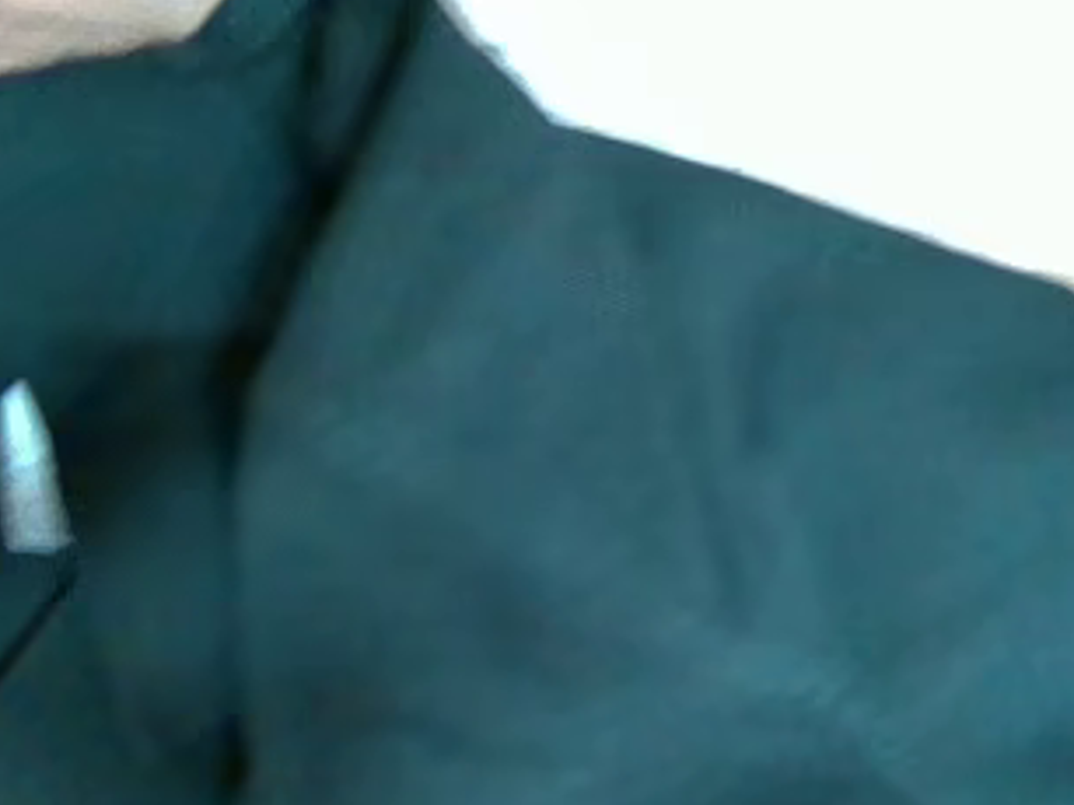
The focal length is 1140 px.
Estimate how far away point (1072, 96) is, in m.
0.212
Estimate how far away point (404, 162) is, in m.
0.201
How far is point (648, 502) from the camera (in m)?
0.225
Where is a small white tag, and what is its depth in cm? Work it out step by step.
Location: (29, 470)
Edge pixels: (8, 387), (40, 556)
Span in the image = √((40 − 8)² + (556 − 387)²) = 172 px
Physical span ≈ 3.1 cm
Depth = focal length × physical span / span in the image = 1140 × 3.1 / 172 = 20.5 cm
